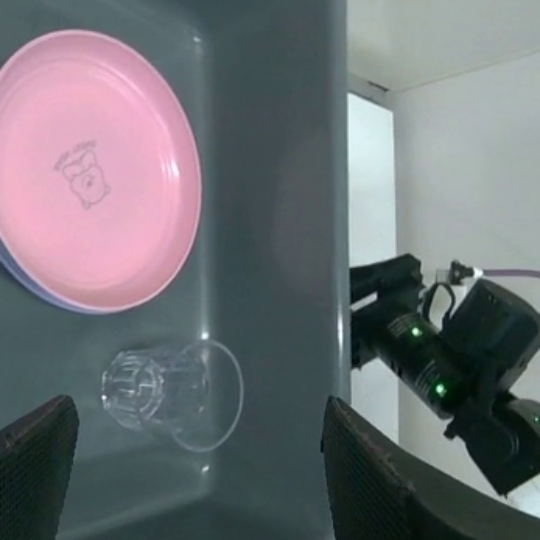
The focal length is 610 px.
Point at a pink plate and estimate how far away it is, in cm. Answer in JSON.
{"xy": [87, 147], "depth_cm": 45.4}
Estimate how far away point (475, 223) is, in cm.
80.5
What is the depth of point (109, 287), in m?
0.465
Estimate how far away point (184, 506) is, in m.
0.553
